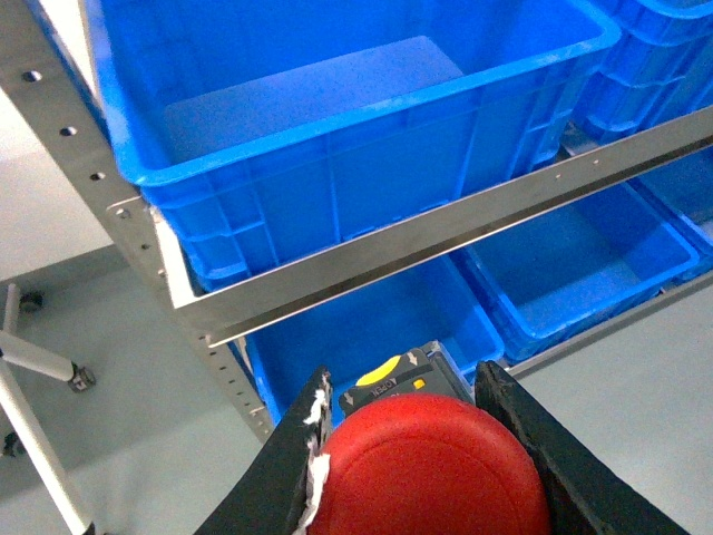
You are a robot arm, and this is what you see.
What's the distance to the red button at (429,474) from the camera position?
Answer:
2.6 in
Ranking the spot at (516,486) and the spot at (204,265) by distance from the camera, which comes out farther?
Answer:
the spot at (204,265)
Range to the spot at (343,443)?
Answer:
2.8 in
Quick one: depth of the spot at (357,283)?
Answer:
20.5 in
